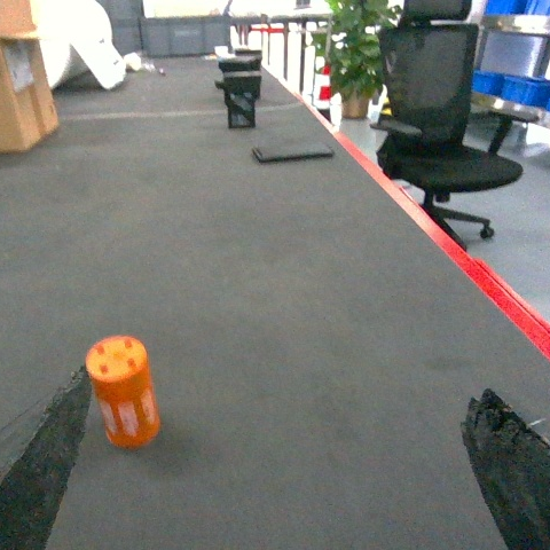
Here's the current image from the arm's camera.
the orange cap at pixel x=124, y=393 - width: 0.041 m
